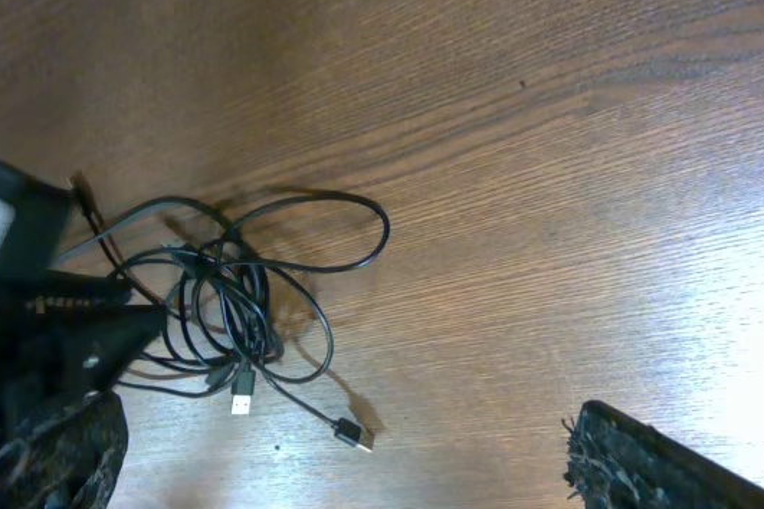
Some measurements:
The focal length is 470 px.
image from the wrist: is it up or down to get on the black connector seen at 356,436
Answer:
Down
